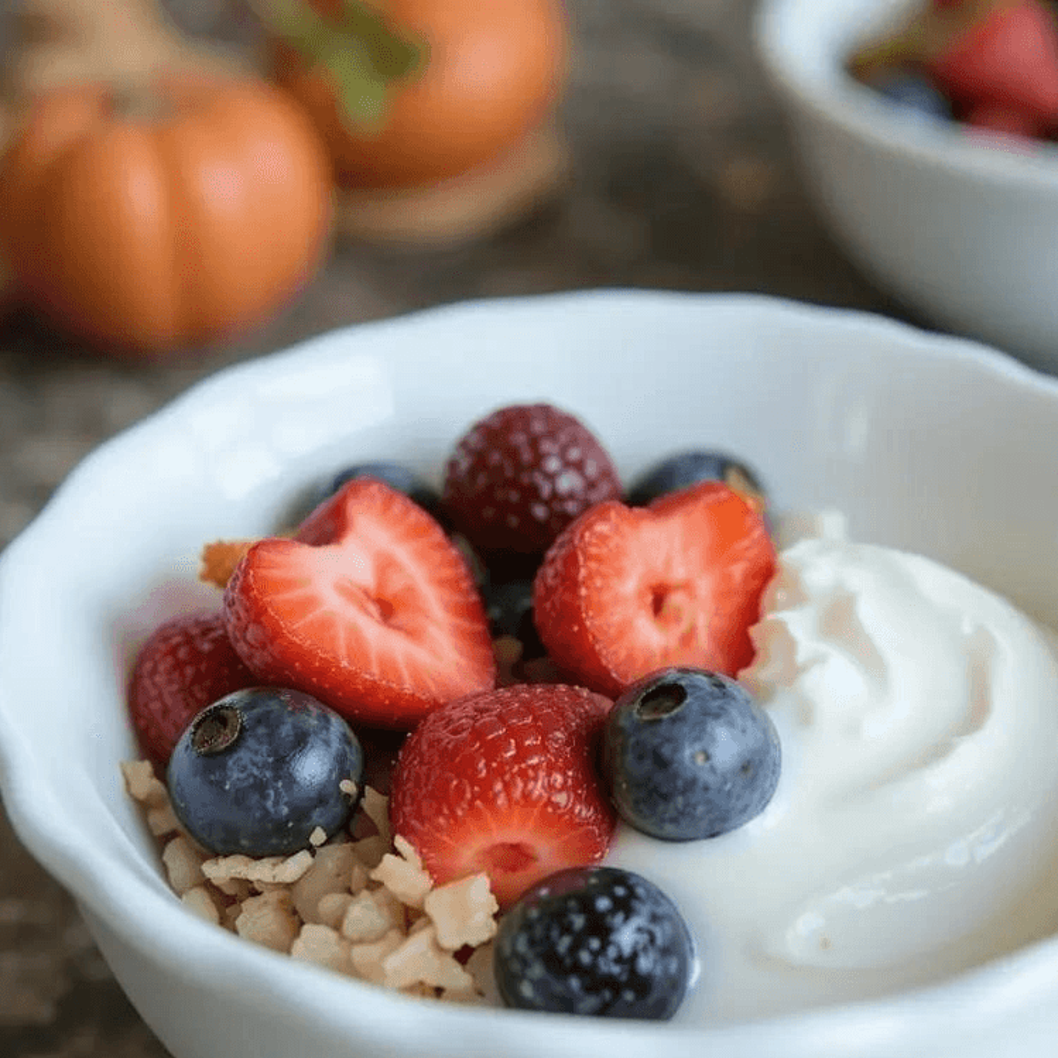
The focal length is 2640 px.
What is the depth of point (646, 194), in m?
0.474
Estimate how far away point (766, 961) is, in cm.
25.0
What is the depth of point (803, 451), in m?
0.322
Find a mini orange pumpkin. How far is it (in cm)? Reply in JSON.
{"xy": [163, 209], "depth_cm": 41.4}
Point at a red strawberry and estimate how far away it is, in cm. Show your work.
Position in the image: (362, 610)
Edges: (238, 567), (492, 654)
Size in pixels = sqrt((492 - 238)**2 + (654 - 567)**2) = 268 px
Physical size ~ 2.8 cm
Distance = focal length * physical size / size in pixels = 2640 * 2.8 / 268 = 27.6 cm
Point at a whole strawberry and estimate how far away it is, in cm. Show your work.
Position in the image: (504, 787)
Edges: (403, 836), (602, 726)
Size in pixels = sqrt((602 - 403)**2 + (836 - 726)**2) = 227 px
Physical size ~ 2.2 cm
Distance = focal length * physical size / size in pixels = 2640 * 2.2 / 227 = 25.6 cm
